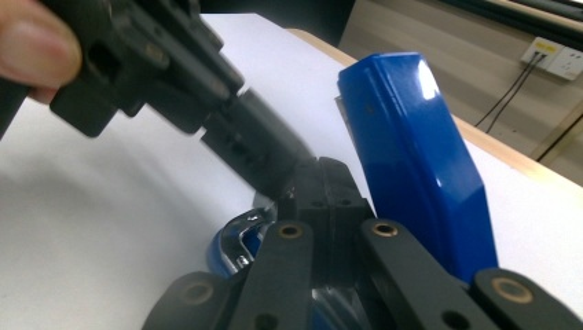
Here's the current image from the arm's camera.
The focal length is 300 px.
Estimate the camera's range to the spot at column 521, row 22. Report lengths in centimetres. Leave out the unit.
88
How long would a straight line from the spot at column 521, row 22 to the spot at column 271, row 176 be? Report lengths in centimetres. Leave out the unit.
111
For the spot at column 29, row 150 and the spot at column 228, row 28, which is farther from the camera?
spot at column 228, row 28
Estimate how far from the lens the spot at column 451, row 40 is. Report lengths in centimetres. Leave out the unit.
117
Depth ordering question: the spot at column 473, row 22 in front of the spot at column 271, row 176 relative to the camera?
Nope
How much distance separates the camera from the spot at column 98, row 245? Report lengths in centimetres. Leave out the unit.
13
